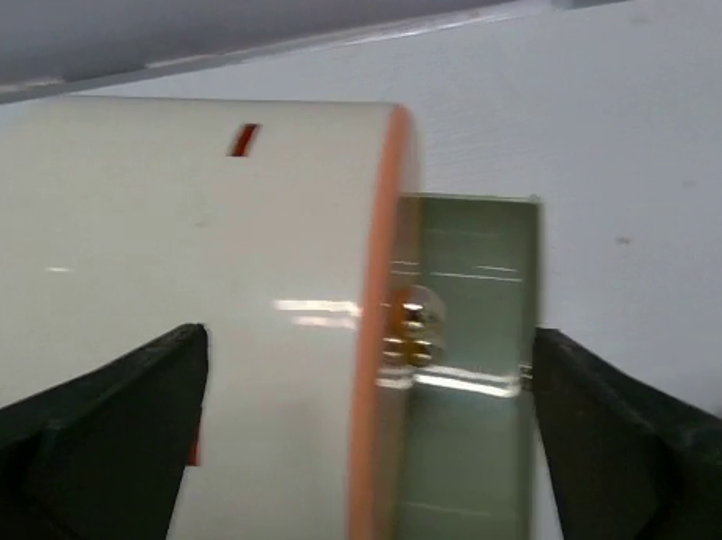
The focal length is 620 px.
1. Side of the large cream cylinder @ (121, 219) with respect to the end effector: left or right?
Left
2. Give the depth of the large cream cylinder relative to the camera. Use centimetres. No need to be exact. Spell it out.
Twenty-three centimetres
